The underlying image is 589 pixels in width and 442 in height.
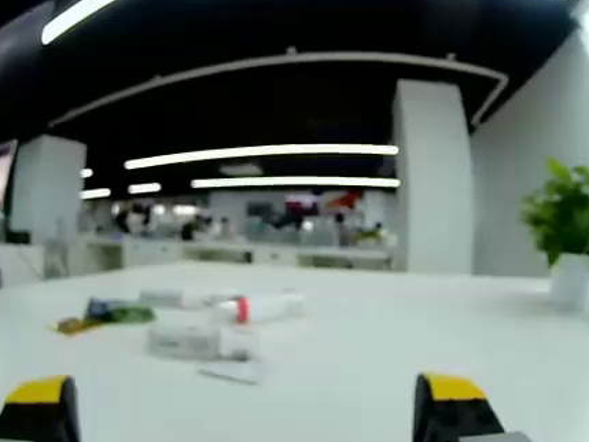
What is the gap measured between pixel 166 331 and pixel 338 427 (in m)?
0.20

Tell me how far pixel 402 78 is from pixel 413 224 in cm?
159.2

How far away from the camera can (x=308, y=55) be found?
2528 millimetres

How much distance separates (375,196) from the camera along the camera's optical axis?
5266 millimetres

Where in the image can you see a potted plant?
[577,218]

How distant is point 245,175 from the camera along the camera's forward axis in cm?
504.8

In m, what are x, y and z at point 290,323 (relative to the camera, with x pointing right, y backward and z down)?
(-0.004, -0.431, 0.157)

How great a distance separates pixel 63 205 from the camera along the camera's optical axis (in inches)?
145.01

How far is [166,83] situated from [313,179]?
3.05m

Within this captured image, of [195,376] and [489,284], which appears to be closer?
[195,376]

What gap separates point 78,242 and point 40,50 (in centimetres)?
260.4

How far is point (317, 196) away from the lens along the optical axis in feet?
17.17

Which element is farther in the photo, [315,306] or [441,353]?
[315,306]

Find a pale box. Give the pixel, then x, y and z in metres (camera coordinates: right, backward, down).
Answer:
(186, 336), at (-0.109, -0.266, 0.118)

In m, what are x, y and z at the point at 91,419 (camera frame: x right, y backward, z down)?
(-0.140, -0.133, 0.140)

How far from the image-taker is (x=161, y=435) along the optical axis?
0.14m

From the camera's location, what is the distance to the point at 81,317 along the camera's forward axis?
33.9 centimetres

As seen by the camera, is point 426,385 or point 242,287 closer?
point 426,385

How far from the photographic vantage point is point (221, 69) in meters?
2.78

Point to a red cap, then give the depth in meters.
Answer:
[242, 309], 0.417 meters
